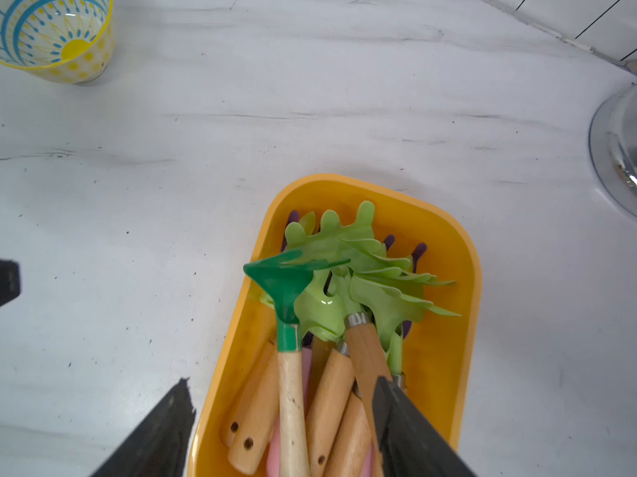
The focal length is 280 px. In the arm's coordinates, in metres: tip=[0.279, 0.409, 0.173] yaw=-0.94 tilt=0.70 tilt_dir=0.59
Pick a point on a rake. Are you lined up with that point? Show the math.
Rake: at (291, 403)
Where the gripper would land if lowered straight down: (283, 355)
Gap right in the picture ≈ 0.006 m
Gap up in the picture ≈ -0.026 m
Picture right, in the arm's axes = (cos(yaw), sin(yaw)) = (cos(-0.94), sin(-0.94)) = (0.590, -0.808)
Picture up, in the arm's axes = (-sin(yaw), cos(yaw)) = (0.808, 0.590)
Move = gap right × picture right + gap up × picture up = 0.006 × (0.590, -0.808) + (-0.026) × (0.808, 0.590) = (-0.017, -0.020) m
Target = tip + move = (0.279, 0.409) + (-0.017, -0.020) = (0.262, 0.389) m
Length of the move = √((-0.017)² + (-0.020)²) = 0.026 m
Lined up (within 0.02 m)? 0.026 ≥ 0.02, so no
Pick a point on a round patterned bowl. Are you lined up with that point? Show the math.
Round patterned bowl: at (45, 29)
Where the gripper would land if lowered straight down: (283, 355)
Gap right in the picture ≈ -0.268 m
Gap up in the picture ≈ 0.307 m
Picture right, in the arm's axes = (cos(yaw), sin(yaw)) = (cos(-0.94), sin(-0.94)) = (0.590, -0.808)
Picture up, in the arm's axes = (-sin(yaw), cos(yaw)) = (0.808, 0.590)
Move = gap right × picture right + gap up × picture up = -0.268 × (0.590, -0.808) + 0.307 × (0.808, 0.590) = (0.090, 0.398) m
Target = tip + move = (0.279, 0.409) + (0.090, 0.398) = (0.369, 0.807) m
Length of the move = √(0.090² + 0.398²) = 0.408 m
Lined up (within 0.02 m)? 0.408 ≥ 0.02, so no
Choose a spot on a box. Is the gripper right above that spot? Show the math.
Box: at (469, 299)
Where the gripper would land if lowered straight down: (283, 355)
Gap right in the picture ≈ 0.124 m
Gap up in the picture ≈ 0.034 m
Picture right, in the arm's axes = (cos(yaw), sin(yaw)) = (cos(-0.94), sin(-0.94)) = (0.590, -0.808)
Picture up, in the arm's axes = (-sin(yaw), cos(yaw)) = (0.808, 0.590)
Move = gap right × picture right + gap up × picture up = 0.124 × (0.590, -0.808) + 0.034 × (0.808, 0.590) = (0.101, -0.080) m
Target = tip + move = (0.279, 0.409) + (0.101, -0.080) = (0.380, 0.329) m
Length of the move = √(0.101² + (-0.080)²) = 0.129 m
Lined up (within 0.02 m)? 0.129 ≥ 0.02, so no
